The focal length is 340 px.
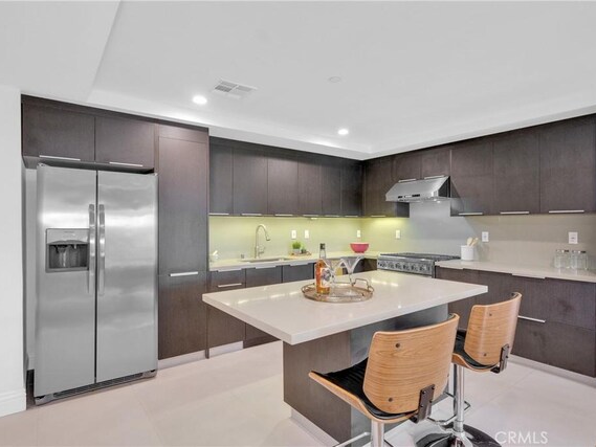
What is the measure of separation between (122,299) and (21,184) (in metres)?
1.16

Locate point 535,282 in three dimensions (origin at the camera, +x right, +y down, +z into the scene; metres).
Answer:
(2.25, 0.56, 3.27)

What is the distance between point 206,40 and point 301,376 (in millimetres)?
2248

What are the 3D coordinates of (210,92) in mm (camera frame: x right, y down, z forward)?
(-759, -1129, 2968)

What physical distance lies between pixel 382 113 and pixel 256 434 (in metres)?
3.10

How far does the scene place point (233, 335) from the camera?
373cm

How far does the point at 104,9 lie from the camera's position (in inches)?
65.6

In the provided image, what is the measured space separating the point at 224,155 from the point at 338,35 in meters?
2.30

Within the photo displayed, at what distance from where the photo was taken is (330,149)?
467 cm

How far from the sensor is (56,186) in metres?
2.69

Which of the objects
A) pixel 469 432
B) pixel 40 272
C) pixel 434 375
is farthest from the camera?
pixel 40 272

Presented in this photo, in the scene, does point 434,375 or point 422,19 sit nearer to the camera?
point 434,375

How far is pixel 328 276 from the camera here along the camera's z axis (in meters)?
2.11

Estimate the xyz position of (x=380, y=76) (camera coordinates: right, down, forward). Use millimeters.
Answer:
(646, -1146, 2692)

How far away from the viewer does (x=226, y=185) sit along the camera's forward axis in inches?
161

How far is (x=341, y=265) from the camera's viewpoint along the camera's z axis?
2338mm

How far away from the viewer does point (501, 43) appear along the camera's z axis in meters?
2.17

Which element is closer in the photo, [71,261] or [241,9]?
[241,9]

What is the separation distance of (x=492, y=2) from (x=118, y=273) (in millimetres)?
3192

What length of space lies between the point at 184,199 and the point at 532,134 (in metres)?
3.60

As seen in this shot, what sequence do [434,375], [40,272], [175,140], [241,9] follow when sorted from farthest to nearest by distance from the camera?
1. [175,140]
2. [40,272]
3. [241,9]
4. [434,375]

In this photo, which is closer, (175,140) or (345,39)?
(345,39)

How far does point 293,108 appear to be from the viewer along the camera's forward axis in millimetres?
3416
